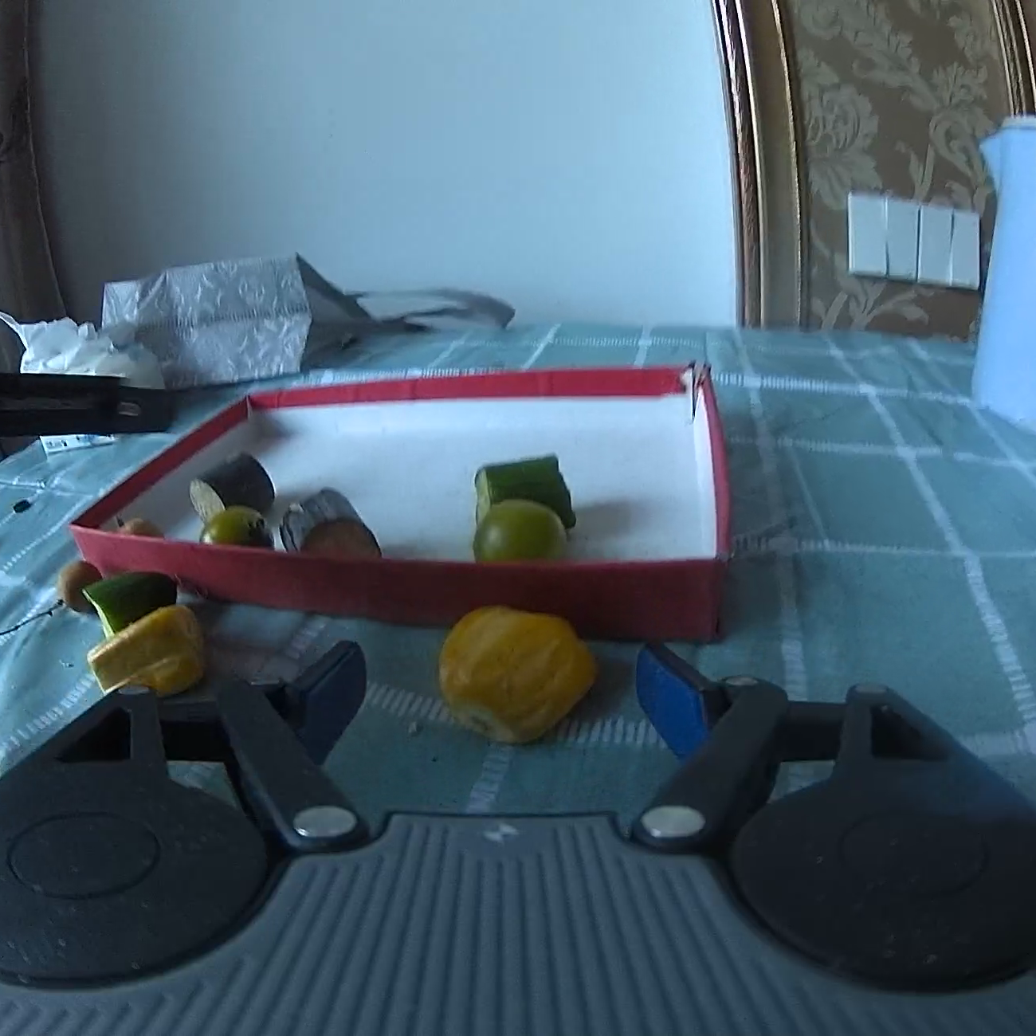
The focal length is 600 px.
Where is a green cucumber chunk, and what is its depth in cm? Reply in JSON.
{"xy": [525, 487], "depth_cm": 23.4}
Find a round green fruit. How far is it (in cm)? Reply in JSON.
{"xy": [521, 531], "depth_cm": 20.9}
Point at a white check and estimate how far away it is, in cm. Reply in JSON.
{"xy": [920, 559], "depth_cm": 20.5}
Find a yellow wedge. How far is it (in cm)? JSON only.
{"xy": [151, 662], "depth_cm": 18.5}
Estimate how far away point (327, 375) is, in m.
0.512
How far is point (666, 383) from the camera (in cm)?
32.9
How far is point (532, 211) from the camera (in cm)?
67.3
